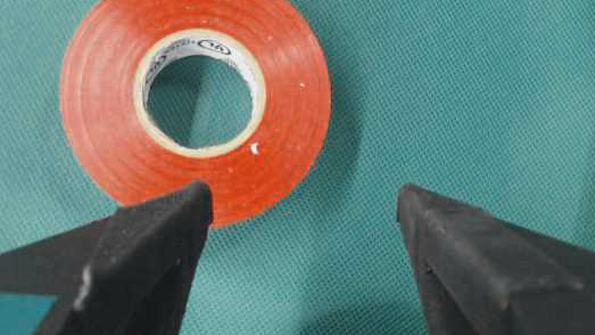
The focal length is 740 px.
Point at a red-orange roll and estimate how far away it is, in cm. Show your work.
Pixel: (172, 14)
Opposite edges: (63, 61), (328, 121)
Size in the image = √((328 − 63)² + (121 − 61)²) = 272 px
Physical size ≈ 7.4 cm
Distance = focal length × physical size ÷ size in the image = 740 × 7.4 ÷ 272 = 20.1 cm
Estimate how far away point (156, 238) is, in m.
0.119
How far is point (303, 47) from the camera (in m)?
0.211
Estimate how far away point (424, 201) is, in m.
0.143
